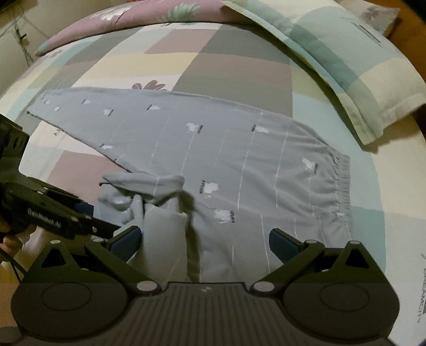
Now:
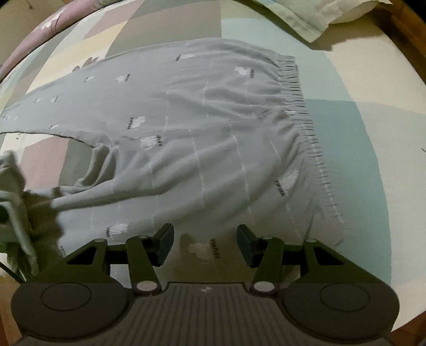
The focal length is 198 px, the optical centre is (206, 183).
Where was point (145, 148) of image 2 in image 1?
[219, 220]
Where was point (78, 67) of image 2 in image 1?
[139, 85]
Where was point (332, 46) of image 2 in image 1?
[378, 148]
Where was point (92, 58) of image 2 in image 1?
[157, 83]
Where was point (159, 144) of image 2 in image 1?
[232, 221]
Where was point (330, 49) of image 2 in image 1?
[376, 152]
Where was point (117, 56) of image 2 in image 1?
[187, 95]
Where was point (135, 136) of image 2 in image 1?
[210, 205]
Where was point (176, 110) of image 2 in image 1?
[249, 189]
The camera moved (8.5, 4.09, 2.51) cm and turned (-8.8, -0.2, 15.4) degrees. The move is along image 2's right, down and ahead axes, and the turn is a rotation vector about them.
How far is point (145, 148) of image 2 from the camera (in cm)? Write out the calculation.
Same point in image 1: (219, 220)
Lens distortion: small
With the camera's turn undone = (219, 220) rotated by (8.8, 0.2, -15.4) degrees = (225, 185)
Parallax in x = 225 − 145 = 80 px
Pixels from centre = 225 − 206 = 19 px
Depth = (focal length × move right − pixels from centre × move ahead) ÷ parallax = (198 × 8.5 − 19 × 2.51) ÷ 80 = (1683 − 47.69) ÷ 80 = 1635.31 ÷ 80 = 20.4 cm
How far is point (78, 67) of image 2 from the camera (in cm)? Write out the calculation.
Same point in image 1: (139, 85)
Lens distortion: too large to triangulate
Depth ≈ 31.4 cm
